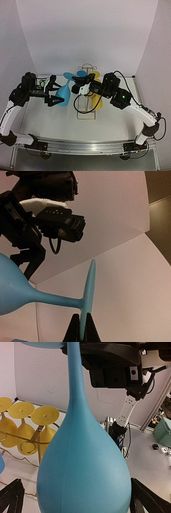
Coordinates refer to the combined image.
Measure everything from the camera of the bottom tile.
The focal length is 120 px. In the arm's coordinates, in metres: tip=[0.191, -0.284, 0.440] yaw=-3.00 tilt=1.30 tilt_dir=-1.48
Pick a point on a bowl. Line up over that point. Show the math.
Bowl: pixel (83, 459)
Where the gripper would land: (76, 488)
Error right in the image ~ -0.003 m
Error up in the image ~ 0.002 m
Image right, in the arm's axes = (cos(yaw), sin(yaw)) = (cos(-3.00), sin(-3.00)) = (-0.990, -0.141)
Image up, in the arm's axes = (-sin(yaw), cos(yaw)) = (0.141, -0.990)
Move = error right * image right + error up * image up = -0.003 * (-0.990, -0.141) + 0.002 * (0.141, -0.990) = (0.003, -0.002) m
Goal = tip + move = (0.191, -0.284) + (0.003, -0.002) = (0.194, -0.286) m
Distance to move = sqrt(0.003**2 + (-0.002)**2) = 0.004 m
Lined up to begin with (within 0.02 m)? 0.004 < 0.02, so yes
